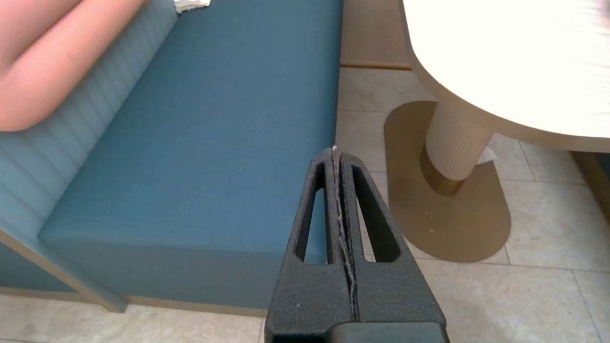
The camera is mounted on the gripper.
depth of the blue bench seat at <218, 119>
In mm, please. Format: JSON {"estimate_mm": 718}
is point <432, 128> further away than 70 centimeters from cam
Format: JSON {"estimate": true}
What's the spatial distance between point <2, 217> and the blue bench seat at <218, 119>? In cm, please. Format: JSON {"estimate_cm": 38.7}
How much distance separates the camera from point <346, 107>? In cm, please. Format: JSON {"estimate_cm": 143.0}
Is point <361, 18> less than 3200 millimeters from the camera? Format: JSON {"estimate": true}
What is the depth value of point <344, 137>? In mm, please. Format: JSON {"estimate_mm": 1319}
